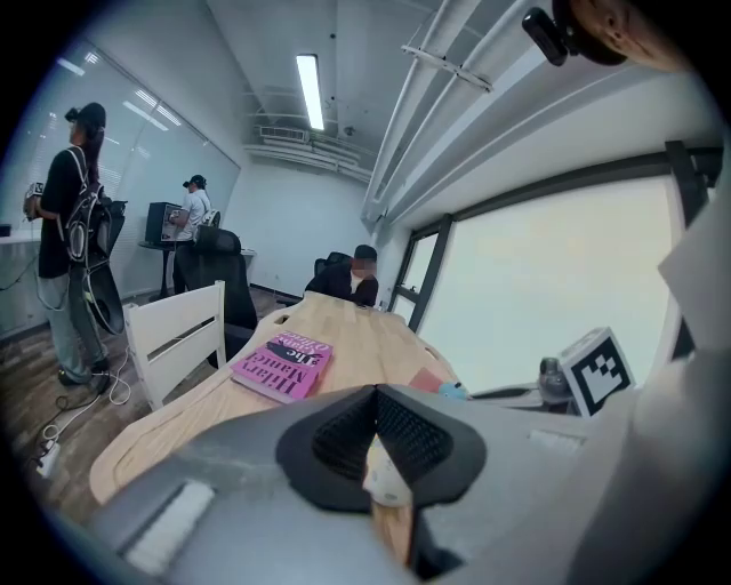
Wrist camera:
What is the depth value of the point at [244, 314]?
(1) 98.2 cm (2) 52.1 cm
(1)
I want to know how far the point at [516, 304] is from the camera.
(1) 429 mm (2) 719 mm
(2)
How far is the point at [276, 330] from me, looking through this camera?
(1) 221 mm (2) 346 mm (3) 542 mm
(3)
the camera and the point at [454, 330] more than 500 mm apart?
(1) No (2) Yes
(2)
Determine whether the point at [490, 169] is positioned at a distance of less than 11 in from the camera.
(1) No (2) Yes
(1)
